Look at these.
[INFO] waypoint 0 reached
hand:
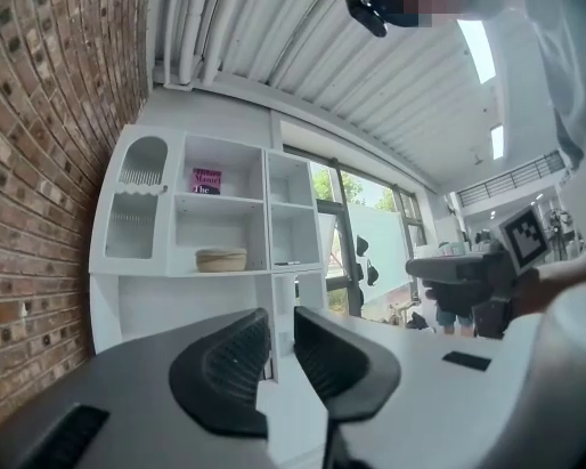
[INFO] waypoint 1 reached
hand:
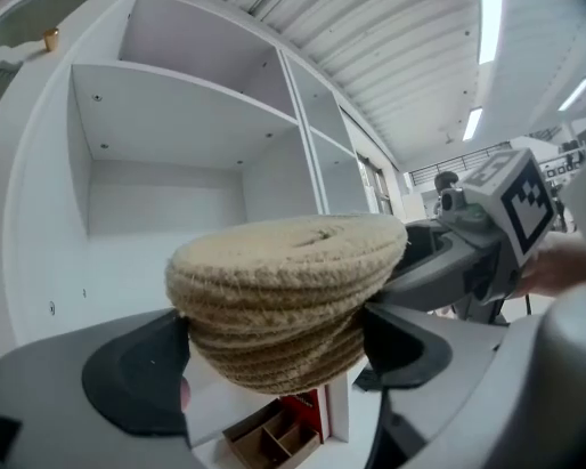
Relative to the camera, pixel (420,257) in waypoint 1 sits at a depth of 163 mm.
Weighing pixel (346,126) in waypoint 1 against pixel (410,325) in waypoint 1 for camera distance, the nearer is pixel (410,325) in waypoint 1.
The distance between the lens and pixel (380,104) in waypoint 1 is 1934 mm.
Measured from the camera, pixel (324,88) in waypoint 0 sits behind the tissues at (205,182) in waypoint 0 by 563 mm.
